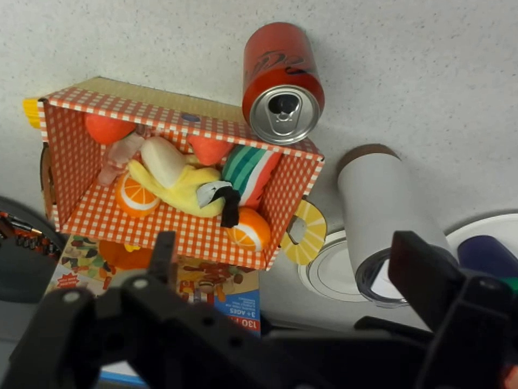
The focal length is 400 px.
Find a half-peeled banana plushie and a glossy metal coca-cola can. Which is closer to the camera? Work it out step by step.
Half-peeled banana plushie: at (186, 189), depth ≈ 45.0 cm
Glossy metal coca-cola can: at (282, 75), depth ≈ 28.9 cm
Compare the depths: 28.9 < 45.0
Closer to the camera: glossy metal coca-cola can
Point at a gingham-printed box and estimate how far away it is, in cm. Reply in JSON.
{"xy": [68, 145], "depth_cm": 41.1}
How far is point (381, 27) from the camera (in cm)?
36.0
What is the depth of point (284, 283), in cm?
66.1
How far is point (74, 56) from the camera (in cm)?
41.2
